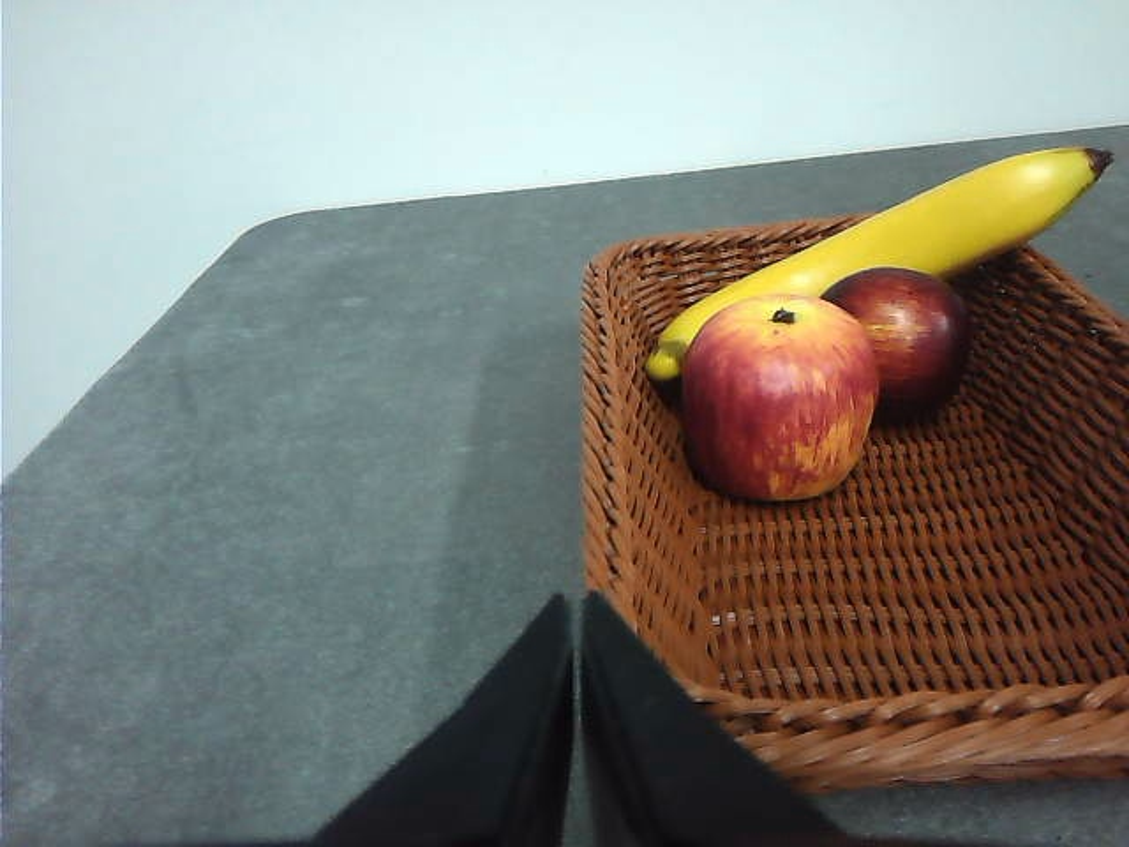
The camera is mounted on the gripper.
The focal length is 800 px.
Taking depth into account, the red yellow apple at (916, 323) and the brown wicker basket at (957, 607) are 10.8 cm apart.
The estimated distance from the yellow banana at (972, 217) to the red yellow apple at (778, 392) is 13.9 cm.
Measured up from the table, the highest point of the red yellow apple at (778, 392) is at 7.7 cm.
